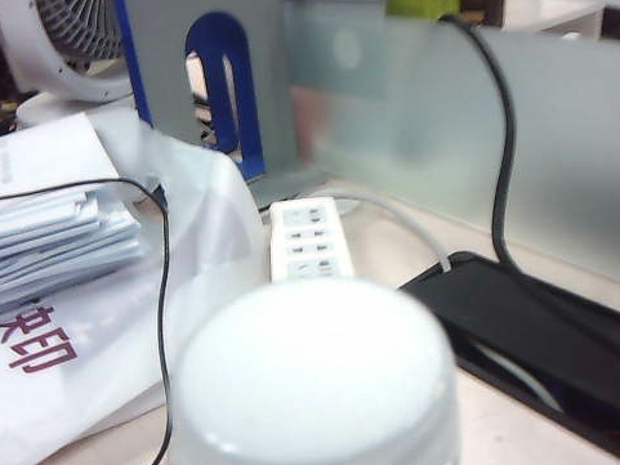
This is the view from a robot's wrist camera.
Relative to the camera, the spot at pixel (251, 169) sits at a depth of 0.627 m.
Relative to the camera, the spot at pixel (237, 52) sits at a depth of 0.567 m.
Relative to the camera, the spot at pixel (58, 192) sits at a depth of 0.424 m.
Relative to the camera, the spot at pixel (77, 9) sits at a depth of 0.641 m.
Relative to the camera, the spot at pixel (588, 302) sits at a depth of 0.392 m.
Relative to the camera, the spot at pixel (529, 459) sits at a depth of 0.292 m.
